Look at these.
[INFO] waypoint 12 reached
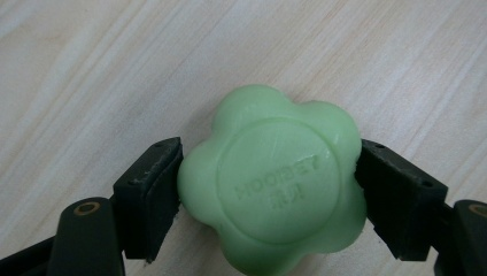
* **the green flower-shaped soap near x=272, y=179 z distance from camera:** 3 inches
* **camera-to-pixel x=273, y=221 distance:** 3 inches
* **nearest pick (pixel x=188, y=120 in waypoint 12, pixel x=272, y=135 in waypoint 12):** pixel x=272, y=135 in waypoint 12
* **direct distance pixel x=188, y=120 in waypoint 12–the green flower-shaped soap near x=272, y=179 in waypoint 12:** 2 inches
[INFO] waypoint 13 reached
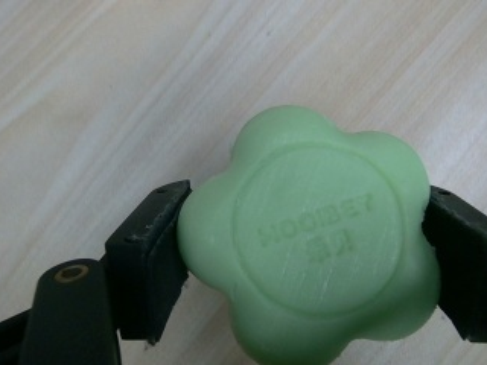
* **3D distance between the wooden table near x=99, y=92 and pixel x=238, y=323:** 5 inches
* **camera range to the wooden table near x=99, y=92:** 6 inches
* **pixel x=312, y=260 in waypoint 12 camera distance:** 4 inches
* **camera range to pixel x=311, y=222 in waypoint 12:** 3 inches
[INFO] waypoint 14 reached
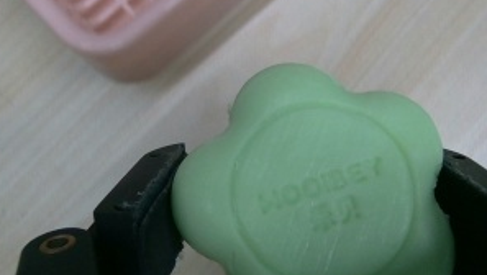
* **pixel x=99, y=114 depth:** 6 inches
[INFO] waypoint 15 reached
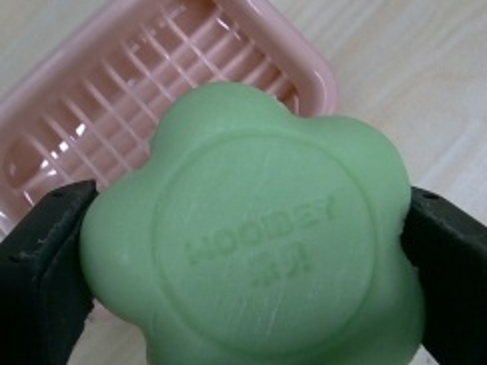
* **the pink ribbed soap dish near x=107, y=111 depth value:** 7 inches
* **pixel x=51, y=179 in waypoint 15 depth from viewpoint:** 6 inches
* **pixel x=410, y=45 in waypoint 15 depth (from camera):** 7 inches
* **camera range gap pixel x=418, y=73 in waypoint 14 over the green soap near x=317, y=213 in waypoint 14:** 4 inches
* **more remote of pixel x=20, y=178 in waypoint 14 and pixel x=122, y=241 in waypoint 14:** pixel x=20, y=178 in waypoint 14
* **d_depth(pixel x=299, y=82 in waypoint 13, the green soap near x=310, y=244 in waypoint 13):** 3 inches
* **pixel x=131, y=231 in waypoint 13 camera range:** 3 inches
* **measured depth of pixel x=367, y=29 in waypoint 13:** 5 inches
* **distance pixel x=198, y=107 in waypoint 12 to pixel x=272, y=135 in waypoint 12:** 2 inches
